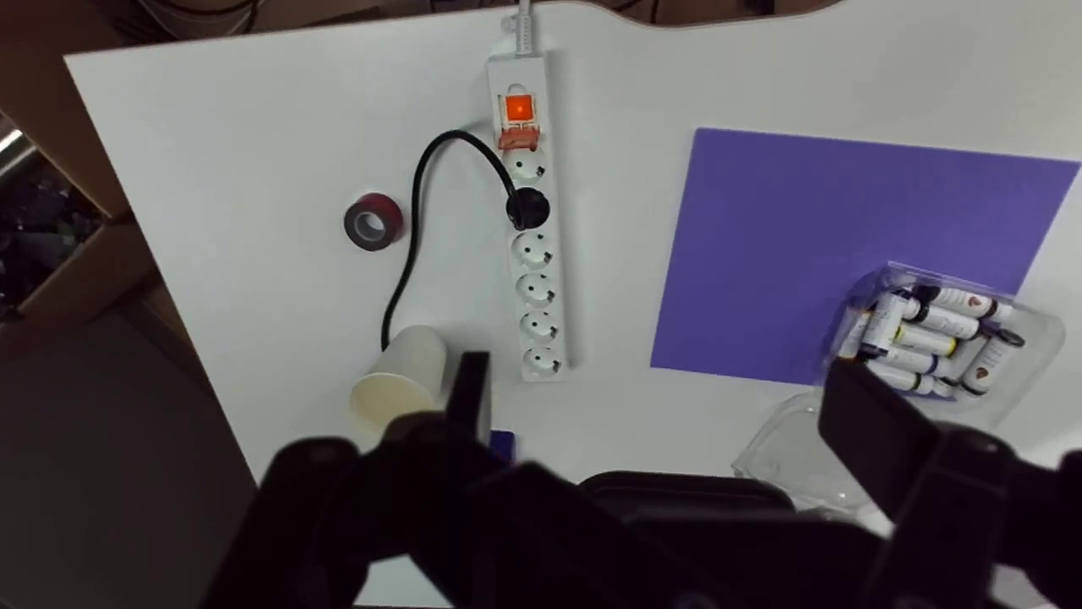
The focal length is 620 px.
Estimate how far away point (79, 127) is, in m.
0.971
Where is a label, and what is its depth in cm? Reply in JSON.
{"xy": [948, 322], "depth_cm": 58.4}
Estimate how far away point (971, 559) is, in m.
0.079
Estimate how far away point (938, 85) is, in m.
0.512
